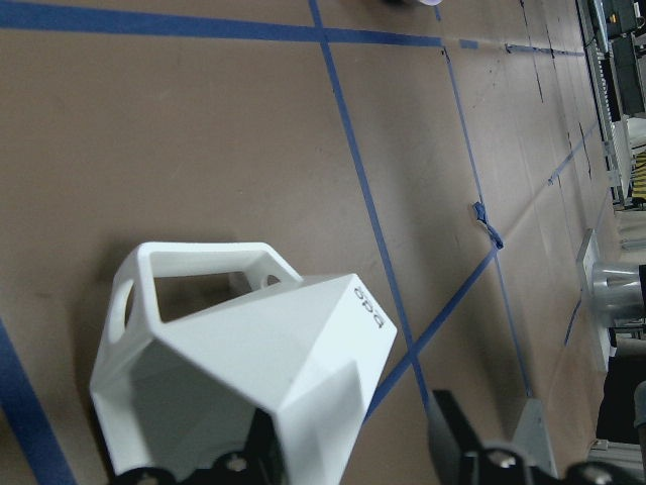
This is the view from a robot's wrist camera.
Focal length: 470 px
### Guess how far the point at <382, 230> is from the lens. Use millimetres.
343 mm.

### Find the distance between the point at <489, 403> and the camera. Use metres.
0.466 m.

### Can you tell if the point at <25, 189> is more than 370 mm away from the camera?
No.

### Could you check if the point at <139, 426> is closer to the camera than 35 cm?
Yes.

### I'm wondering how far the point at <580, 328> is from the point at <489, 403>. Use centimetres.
55.4 cm.

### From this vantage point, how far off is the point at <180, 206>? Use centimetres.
20.4 cm.

